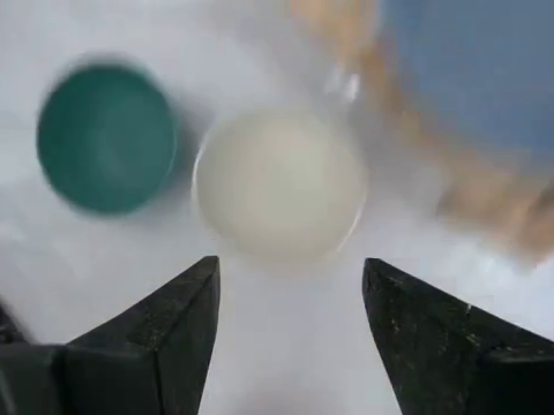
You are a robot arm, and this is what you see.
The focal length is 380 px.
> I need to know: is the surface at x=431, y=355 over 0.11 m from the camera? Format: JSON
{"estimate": false}
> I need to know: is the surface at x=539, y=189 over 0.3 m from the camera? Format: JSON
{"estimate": false}
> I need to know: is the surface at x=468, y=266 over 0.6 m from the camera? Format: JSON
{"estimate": false}
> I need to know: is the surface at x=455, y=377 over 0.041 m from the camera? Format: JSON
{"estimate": true}
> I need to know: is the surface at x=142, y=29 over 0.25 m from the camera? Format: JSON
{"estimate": true}
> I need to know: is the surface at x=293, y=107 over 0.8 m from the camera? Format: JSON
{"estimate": false}
